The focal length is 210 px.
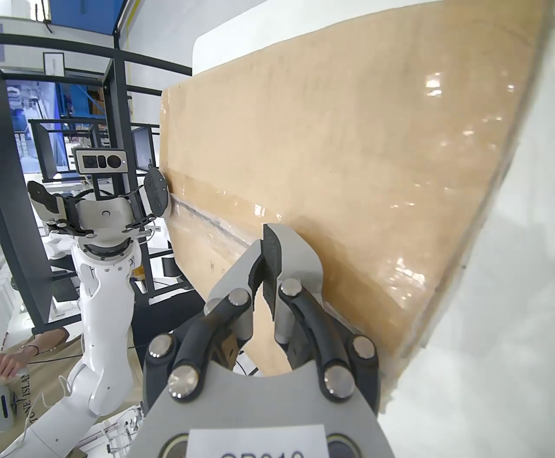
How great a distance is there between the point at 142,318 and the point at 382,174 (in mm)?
1058

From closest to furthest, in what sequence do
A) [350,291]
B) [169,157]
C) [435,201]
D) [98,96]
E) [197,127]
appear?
[435,201], [350,291], [197,127], [169,157], [98,96]

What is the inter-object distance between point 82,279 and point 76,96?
4028 millimetres

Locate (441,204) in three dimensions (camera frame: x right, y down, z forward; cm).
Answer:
(5.4, -0.7, 6.4)

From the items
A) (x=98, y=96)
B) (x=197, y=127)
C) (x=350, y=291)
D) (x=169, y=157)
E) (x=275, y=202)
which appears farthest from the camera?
(x=98, y=96)

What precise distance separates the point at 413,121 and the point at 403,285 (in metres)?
0.06

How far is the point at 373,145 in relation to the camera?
77 mm

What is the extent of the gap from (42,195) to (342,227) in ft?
0.89

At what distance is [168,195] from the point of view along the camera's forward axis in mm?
242

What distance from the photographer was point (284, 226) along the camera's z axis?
109mm

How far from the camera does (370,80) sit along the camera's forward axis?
7.4cm

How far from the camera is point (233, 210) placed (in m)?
0.16

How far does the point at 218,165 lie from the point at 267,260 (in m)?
0.10

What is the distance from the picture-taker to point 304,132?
100 mm

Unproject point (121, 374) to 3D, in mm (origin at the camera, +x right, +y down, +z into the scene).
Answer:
(-320, 306, 424)

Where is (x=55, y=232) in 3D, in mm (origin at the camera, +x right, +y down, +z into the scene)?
(-249, 4, 226)

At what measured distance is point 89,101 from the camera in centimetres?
287.5

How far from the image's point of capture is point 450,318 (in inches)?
7.91

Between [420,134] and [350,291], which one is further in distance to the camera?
[350,291]

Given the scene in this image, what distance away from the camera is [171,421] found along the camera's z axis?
0.166ft

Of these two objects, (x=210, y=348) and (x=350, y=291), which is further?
(x=350, y=291)

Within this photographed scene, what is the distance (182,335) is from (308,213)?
75 millimetres

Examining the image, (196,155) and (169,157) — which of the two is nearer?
(196,155)
